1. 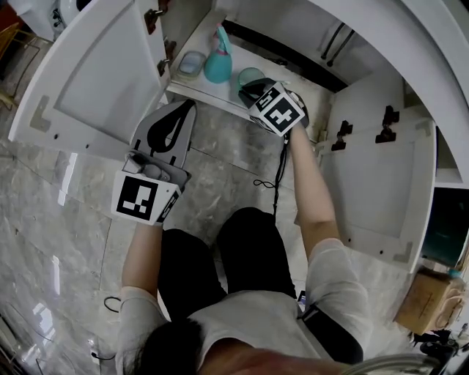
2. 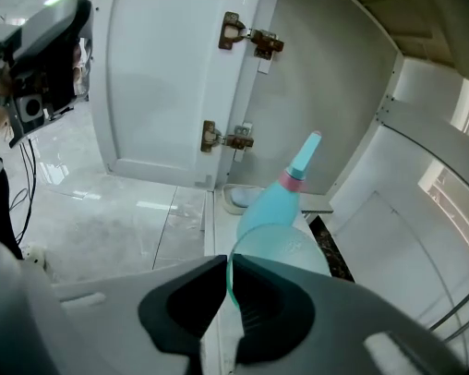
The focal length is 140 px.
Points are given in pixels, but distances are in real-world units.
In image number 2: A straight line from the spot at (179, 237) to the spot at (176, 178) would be 0.24 m long.
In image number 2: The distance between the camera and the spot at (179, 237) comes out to 0.45 m.
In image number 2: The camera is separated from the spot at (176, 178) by 0.31 m.
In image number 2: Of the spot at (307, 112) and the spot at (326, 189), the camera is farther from the spot at (326, 189).
